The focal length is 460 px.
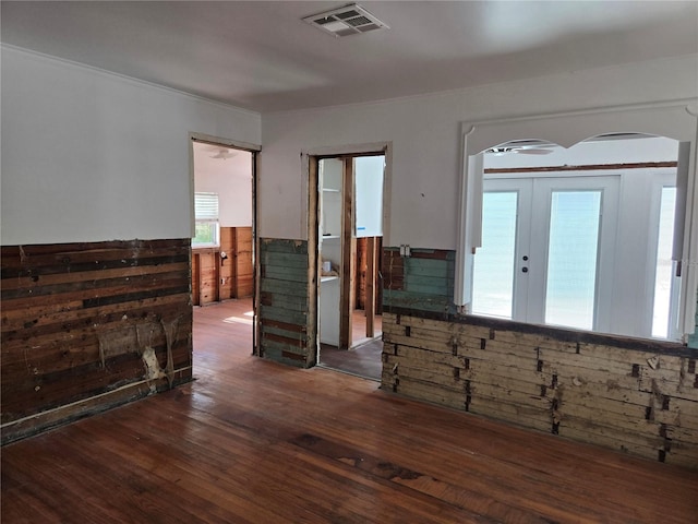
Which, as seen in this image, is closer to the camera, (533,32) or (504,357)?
(533,32)

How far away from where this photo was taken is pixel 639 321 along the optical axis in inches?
190

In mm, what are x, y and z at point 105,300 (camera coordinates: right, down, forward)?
(-1777, 282, 3348)

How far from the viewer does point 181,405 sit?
3506 millimetres

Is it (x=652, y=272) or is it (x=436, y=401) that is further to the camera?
(x=652, y=272)

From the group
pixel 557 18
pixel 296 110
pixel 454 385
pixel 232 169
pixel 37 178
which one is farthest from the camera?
pixel 232 169

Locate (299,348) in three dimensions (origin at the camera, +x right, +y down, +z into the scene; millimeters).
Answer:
(-480, 839, 4441)

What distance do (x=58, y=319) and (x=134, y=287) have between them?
0.57 metres

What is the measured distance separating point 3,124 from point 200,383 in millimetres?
2362

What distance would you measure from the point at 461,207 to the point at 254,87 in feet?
5.97

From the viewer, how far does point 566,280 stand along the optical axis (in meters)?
5.30

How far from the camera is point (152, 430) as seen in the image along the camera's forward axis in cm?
310

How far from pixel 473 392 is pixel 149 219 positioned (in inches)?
111

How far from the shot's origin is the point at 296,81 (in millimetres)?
3326

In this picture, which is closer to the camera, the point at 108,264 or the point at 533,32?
the point at 533,32

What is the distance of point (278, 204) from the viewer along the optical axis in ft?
14.7

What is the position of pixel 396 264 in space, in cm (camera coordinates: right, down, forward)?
(39, 2, 378)

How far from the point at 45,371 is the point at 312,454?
1.86 m

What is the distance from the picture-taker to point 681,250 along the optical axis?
2.75 meters

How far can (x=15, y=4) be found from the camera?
7.17 ft

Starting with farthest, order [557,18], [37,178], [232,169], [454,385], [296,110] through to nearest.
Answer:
[232,169]
[296,110]
[454,385]
[37,178]
[557,18]

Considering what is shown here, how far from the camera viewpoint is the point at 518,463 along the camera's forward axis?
2.77 metres

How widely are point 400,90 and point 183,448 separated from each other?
114 inches
